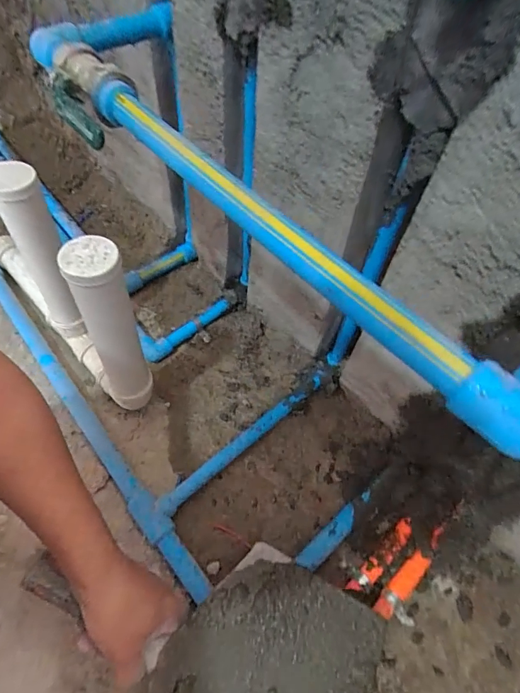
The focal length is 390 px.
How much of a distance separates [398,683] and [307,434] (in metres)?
0.298

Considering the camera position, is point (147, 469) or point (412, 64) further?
point (147, 469)

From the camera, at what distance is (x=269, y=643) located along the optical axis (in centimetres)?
37.1

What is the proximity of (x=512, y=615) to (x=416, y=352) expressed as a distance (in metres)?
0.462

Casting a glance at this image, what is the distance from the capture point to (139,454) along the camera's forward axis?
0.561 meters

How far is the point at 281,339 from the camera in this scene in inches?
25.17

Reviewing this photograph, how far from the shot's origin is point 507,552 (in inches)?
19.06

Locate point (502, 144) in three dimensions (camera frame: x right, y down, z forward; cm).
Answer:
(16.4, -13.7, 26.8)

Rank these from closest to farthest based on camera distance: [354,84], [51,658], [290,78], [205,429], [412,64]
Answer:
[412,64] → [354,84] → [290,78] → [51,658] → [205,429]

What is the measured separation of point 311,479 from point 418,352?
1.284ft

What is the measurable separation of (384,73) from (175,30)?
267 mm

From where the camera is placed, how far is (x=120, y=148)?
0.707 metres

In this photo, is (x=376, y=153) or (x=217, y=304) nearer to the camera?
(x=376, y=153)

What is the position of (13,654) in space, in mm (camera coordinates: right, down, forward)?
(-273, 342, 438)

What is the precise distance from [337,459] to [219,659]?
0.286 metres

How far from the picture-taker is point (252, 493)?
54.3cm

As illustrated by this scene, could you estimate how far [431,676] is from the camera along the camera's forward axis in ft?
1.464

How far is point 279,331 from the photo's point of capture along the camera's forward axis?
637 mm

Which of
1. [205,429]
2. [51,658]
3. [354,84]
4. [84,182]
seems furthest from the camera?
[84,182]

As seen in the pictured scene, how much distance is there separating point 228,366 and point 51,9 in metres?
0.603

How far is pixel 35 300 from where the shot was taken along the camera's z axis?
672 millimetres

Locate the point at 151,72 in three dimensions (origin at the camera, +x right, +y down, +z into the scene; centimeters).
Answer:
(-13.8, -34.7, 50.1)

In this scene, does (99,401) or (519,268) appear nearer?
(519,268)
